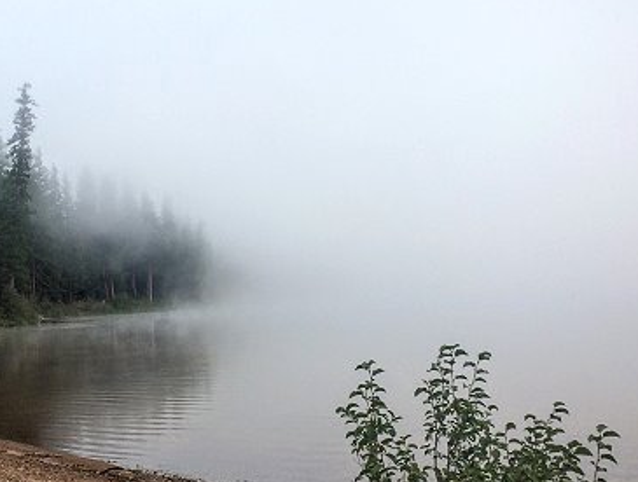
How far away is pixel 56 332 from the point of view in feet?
191

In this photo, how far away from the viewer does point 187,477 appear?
541 inches

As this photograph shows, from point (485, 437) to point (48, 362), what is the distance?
3051 centimetres

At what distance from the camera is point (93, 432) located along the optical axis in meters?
18.0

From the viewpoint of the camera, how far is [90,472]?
13.0 m

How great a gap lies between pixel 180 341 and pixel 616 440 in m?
34.5

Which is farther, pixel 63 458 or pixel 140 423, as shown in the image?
pixel 140 423

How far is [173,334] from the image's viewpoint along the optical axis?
5662 centimetres

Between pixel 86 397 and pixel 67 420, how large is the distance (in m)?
3.97

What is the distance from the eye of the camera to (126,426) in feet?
62.0

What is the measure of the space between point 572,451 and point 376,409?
5.08 ft

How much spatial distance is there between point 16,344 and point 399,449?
1665 inches

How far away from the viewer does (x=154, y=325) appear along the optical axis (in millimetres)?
70101

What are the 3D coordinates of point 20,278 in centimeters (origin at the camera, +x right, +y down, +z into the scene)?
(-2994, 377, 7707)

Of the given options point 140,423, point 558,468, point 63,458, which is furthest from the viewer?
point 140,423

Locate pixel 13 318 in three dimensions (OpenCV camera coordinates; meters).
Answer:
(-28.03, 7.14, 70.37)

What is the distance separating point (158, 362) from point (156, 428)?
16.2 meters

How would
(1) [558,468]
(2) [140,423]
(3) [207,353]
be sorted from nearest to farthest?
(1) [558,468], (2) [140,423], (3) [207,353]

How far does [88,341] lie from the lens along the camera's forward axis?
157ft

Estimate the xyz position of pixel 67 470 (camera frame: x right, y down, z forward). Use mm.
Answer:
(-4198, 3841, 12821)

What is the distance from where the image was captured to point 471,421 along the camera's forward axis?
6.40 m

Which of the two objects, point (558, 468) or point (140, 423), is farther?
point (140, 423)
